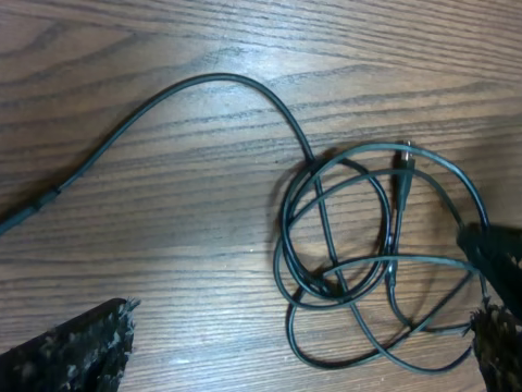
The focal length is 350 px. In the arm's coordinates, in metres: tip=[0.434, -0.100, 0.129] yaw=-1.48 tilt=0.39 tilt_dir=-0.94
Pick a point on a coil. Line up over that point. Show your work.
Coil: at (357, 250)
Where the gripper would land: (234, 197)
Offset right in the image ≈ 0.087 m
Offset up in the image ≈ -0.047 m
Image right, in the arm's axes = (cos(yaw), sin(yaw)) = (cos(-1.48), sin(-1.48)) = (0.091, -0.996)
Image up, in the arm's axes = (-sin(yaw), cos(yaw)) = (0.996, 0.091)
Move = offset right × image right + offset up × image up = 0.087 × (0.091, -0.996) + (-0.047) × (0.996, 0.091) = (-0.039, -0.091) m
Goal = tip + move = (0.434, -0.100) + (-0.039, -0.091) = (0.395, -0.191) m
Length of the move = √((-0.039)² + (-0.091)²) = 0.099 m
Lined up already (within 0.02 m)? 0.099 ≥ 0.02, so no
